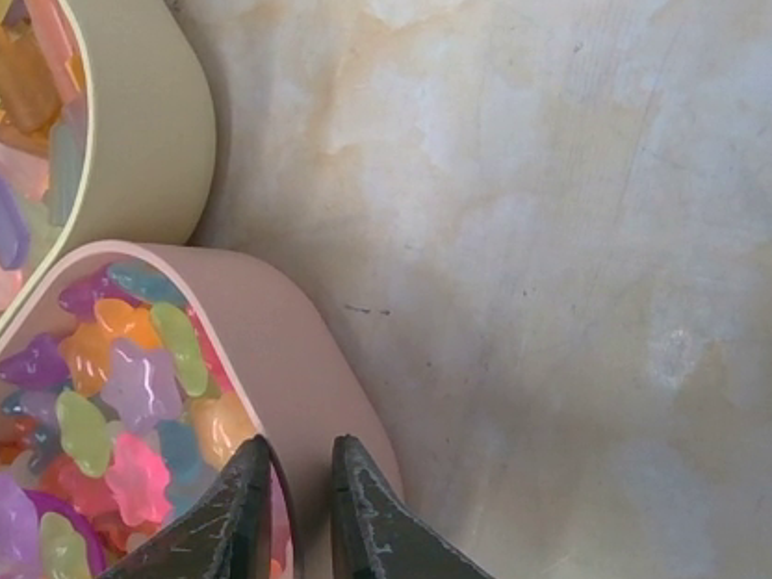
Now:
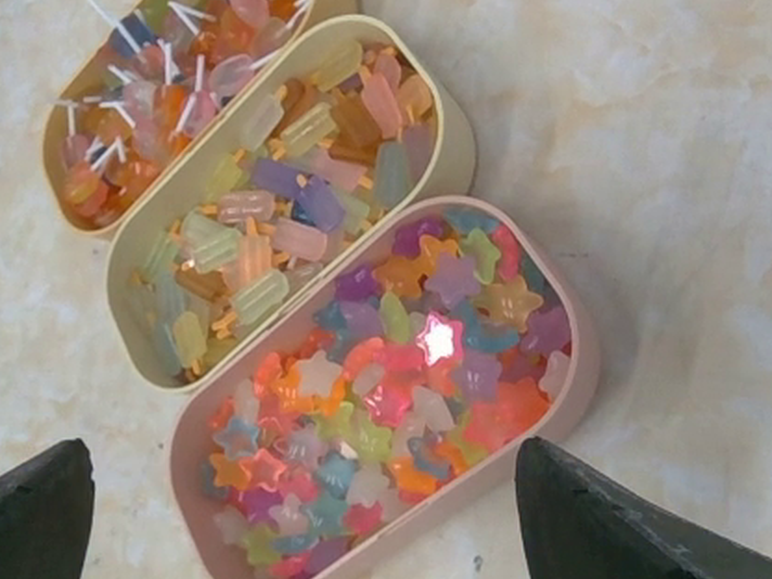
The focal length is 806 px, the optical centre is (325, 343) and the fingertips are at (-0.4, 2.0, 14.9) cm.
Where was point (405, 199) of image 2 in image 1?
[61, 239]
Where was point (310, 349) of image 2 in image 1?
[18, 445]
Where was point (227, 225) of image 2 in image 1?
out of view
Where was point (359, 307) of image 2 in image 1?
[50, 401]
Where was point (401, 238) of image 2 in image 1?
[72, 301]
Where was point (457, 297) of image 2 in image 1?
[147, 418]
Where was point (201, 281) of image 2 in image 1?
out of view
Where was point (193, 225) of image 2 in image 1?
out of view
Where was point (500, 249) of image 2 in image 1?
[196, 338]
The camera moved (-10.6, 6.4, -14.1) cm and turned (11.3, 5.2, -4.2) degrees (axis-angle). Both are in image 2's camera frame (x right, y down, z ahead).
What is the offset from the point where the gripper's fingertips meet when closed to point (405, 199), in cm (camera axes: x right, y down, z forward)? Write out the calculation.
Match in image 1: (61, 239)
Lens distortion: small
Without the rotation = (61, 239) rotated by (-11.3, -5.2, 4.2) degrees = (-17, 375)
Parallax in x = -17 − 405 = -422 px
Pixels from centre = -17 − 325 = -342 px
Depth = (focal length × move right − pixels from centre × move ahead) ÷ parallax = (806 × (-10.6) − (-342) × (-14.1)) ÷ (-422) = (-8543.6 − 4822.2) ÷ (-422) = -13365.8 ÷ (-422) = 31.7 cm
Right of the camera = (x − centre x) × depth ÷ focal length = (405 − 325) × 31.7 ÷ 806 = 3.1 cm
Down from the camera = (y − centre y) × depth ÷ focal length = (199 − 343) × 31.7 ÷ 806 = -5.7 cm
Offset = (right, down, depth) − fingertips = (3.1, -5.7, 31.7) − (-0.4, 2.0, 14.9) = (3.5, -7.7, 16.8) cm
Is that point where the fingertips would close? no
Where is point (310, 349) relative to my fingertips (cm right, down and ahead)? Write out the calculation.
Match in image 1: (18, 445)
Lens distortion: small
Without the rotation = (18, 445) rotated by (-11.3, -5.2, 4.2) degrees = (-99, 593)
Parallax in x = -99 − 310 = -409 px
Pixels from centre = -99 − 325 = -424 px
Depth = (focal length × move right − pixels from centre × move ahead) ÷ parallax = (806 × (-10.6) − (-424) × (-14.1)) ÷ (-409) = (-8543.6 − 5978.4) ÷ (-409) = -14522 ÷ (-409) = 35.5 cm
Right of the camera = (x − centre x) × depth ÷ focal length = (310 − 325) × 35.5 ÷ 806 = -0.7 cm
Down from the camera = (y − centre y) × depth ÷ focal length = (349 − 343) × 35.5 ÷ 806 = 0.3 cm
Offset = (right, down, depth) − fingertips = (-0.7, 0.3, 35.5) − (-0.4, 2.0, 14.9) = (-0.3, -1.7, 20.6) cm
Is that point where the fingertips would close? no
